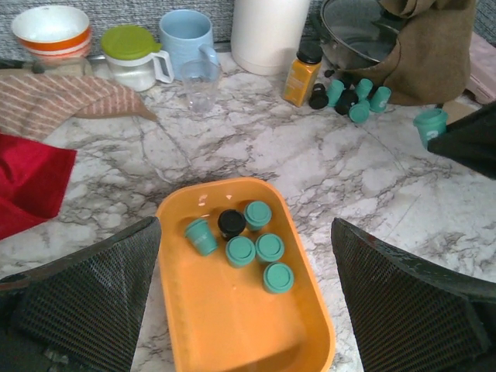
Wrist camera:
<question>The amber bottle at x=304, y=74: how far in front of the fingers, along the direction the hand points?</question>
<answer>Around 39.4 cm forward.</answer>
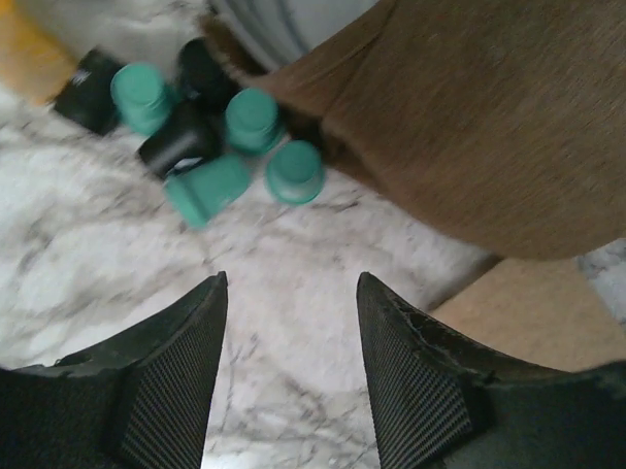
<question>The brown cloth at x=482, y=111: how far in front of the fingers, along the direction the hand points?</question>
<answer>Around 5.5 cm forward.</answer>
